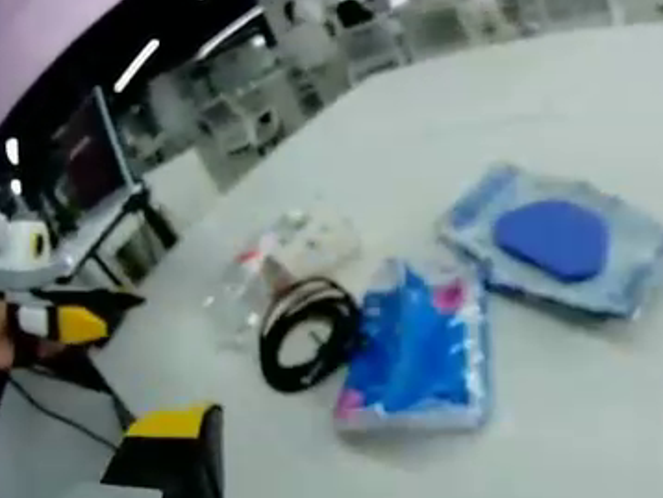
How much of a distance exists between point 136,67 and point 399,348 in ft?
17.837

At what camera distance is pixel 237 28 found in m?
4.567

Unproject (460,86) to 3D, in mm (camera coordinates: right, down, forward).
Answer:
(256, -347, 745)

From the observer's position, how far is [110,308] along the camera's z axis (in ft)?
2.202

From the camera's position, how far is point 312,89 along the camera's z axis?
3.878 meters

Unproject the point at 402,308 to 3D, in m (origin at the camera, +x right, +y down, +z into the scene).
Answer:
(0.049, 0.041, 0.268)

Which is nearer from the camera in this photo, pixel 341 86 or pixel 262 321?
pixel 262 321

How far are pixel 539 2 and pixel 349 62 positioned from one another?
186.0 cm

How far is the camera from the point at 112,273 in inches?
67.72

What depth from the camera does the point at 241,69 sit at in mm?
4758

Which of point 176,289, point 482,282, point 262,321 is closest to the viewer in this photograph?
point 482,282

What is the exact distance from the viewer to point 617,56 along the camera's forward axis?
536 millimetres

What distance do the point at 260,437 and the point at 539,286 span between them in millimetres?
251

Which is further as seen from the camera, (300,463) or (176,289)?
(176,289)

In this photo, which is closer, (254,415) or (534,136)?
(254,415)

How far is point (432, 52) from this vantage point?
2.302 m

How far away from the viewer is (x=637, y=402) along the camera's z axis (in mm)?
157

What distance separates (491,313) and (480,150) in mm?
280

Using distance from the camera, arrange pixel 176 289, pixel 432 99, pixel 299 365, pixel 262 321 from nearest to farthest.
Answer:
pixel 299 365
pixel 262 321
pixel 176 289
pixel 432 99

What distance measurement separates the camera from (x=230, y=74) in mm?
4785

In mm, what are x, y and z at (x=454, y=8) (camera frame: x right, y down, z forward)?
(642, -1448, 1948)

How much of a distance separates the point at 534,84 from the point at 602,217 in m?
0.448

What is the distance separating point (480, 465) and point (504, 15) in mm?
2647
